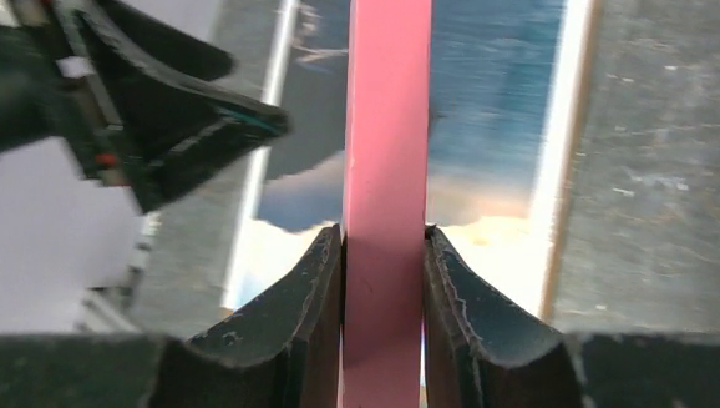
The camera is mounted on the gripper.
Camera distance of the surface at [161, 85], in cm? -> 23.3
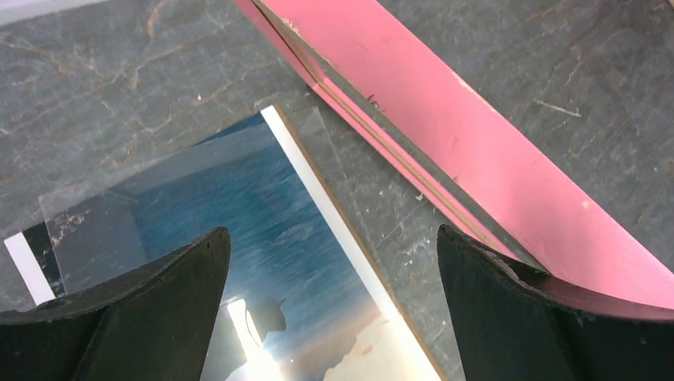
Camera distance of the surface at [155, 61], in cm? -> 40.6
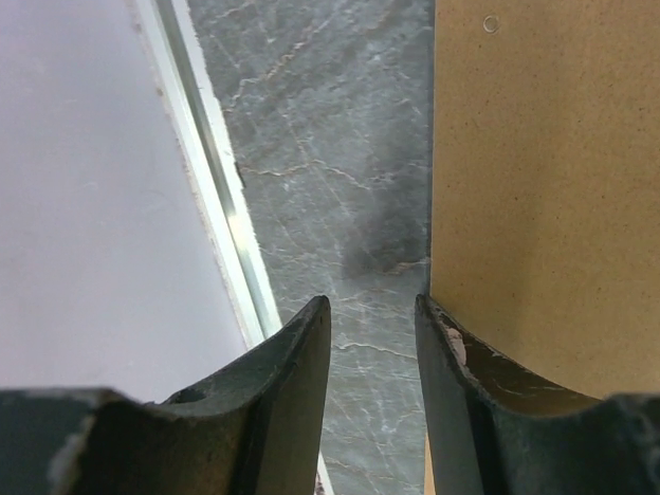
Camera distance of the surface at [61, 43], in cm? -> 19.8
